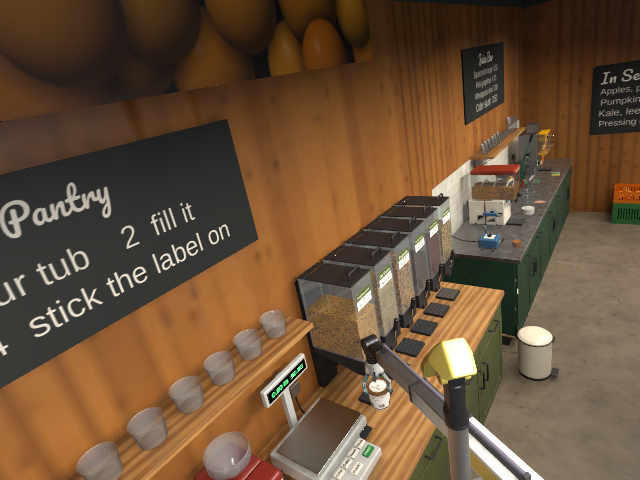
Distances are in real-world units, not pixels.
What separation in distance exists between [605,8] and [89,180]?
6340mm

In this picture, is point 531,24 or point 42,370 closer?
point 42,370

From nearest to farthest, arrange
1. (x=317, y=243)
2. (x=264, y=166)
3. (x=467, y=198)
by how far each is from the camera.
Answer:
(x=264, y=166), (x=317, y=243), (x=467, y=198)

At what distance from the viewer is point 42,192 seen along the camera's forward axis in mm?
1172

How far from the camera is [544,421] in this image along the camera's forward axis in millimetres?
2913

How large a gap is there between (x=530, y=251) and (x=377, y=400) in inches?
101.87

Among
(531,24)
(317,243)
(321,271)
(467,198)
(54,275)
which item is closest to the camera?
(54,275)

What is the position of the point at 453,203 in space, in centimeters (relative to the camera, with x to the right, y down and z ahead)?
(131.3, -35.9, 396.6)

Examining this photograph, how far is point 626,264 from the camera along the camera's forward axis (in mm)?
4579

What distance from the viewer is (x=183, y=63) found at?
50.85 inches

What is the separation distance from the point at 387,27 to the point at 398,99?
471 millimetres

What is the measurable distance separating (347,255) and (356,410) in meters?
0.830

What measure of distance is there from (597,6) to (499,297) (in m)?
4.594

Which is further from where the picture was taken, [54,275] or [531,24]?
[531,24]

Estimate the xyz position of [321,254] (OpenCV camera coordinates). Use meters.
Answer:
(0.009, 0.083, 2.306)

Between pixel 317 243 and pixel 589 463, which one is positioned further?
pixel 589 463

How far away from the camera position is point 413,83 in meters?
3.062

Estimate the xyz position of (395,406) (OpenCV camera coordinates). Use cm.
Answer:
(40.0, 88.1, 213.3)

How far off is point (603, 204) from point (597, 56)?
2054 millimetres

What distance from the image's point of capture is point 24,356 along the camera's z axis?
116.9cm

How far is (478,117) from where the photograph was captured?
14.157 feet

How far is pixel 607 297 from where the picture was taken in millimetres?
4093

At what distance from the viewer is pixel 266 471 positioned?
4.873 ft
